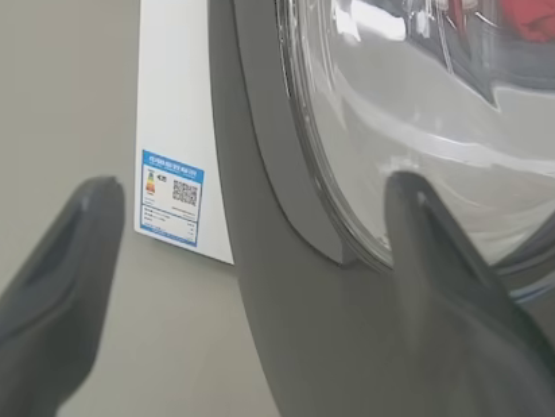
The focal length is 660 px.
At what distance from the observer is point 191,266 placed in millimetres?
747

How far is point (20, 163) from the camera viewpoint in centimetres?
81.8

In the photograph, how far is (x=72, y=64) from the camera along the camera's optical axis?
98.5cm

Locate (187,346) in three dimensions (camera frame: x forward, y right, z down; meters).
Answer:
(0.673, -0.089, 0.138)

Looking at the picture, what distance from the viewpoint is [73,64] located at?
3.235 ft

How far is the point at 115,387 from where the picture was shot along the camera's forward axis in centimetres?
62.5

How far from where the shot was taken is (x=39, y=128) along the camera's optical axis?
2.847 feet

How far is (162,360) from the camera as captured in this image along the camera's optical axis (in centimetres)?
65.4

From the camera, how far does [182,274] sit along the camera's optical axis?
28.98 inches

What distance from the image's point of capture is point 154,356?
65.7 centimetres
